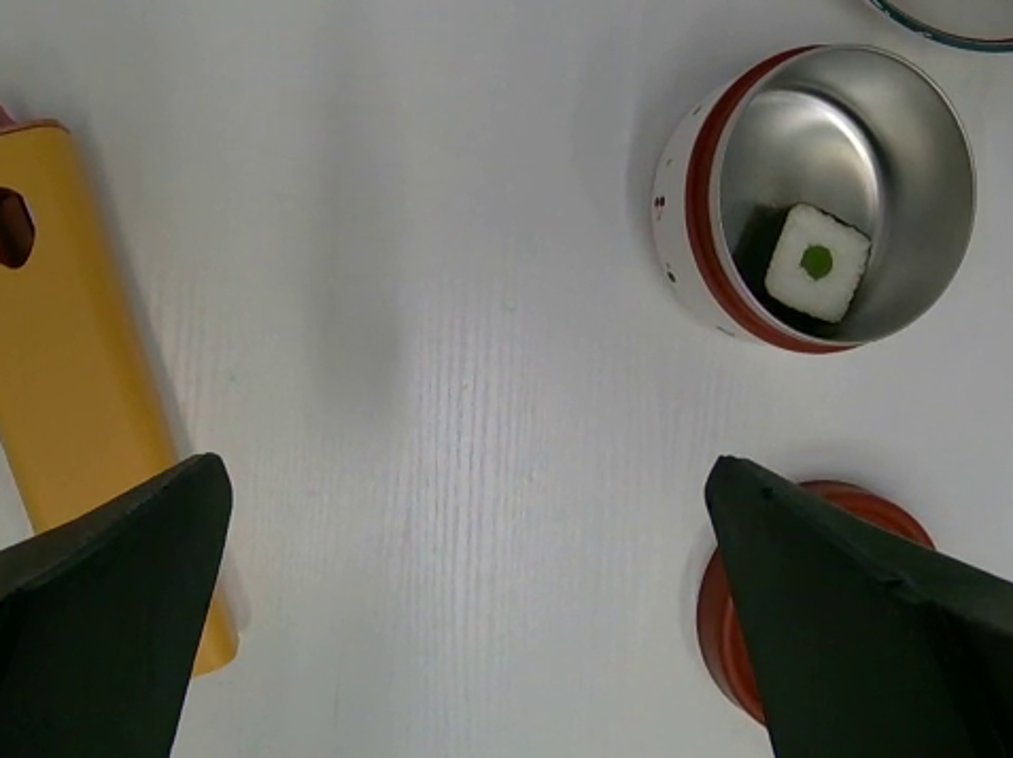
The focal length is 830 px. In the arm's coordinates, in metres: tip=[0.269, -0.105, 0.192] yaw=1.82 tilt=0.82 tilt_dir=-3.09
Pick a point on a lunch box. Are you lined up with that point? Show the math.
Lunch box: pixel (682, 198)
Going straight down, the gripper lands at: (380, 392)
Gap right in the picture ≈ 0.107 m
Gap up in the picture ≈ 0.075 m
Picture right, in the arm's axes = (cos(yaw), sin(yaw)) = (cos(1.82), sin(1.82)) = (-0.247, 0.969)
Picture up, in the arm's axes = (-sin(yaw), cos(yaw)) = (-0.969, -0.247)
Move = gap right · picture right + gap up · picture up = 0.107 · (-0.247, 0.969) + 0.075 · (-0.969, -0.247) = (-0.099, 0.085) m
Goal = tip + move = (0.269, -0.105) + (-0.099, 0.085) = (0.170, -0.020) m
Length of the move = √((-0.099)² + 0.085²) = 0.130 m
Lined up (within 0.02 m)? 0.130 ≥ 0.02, so no
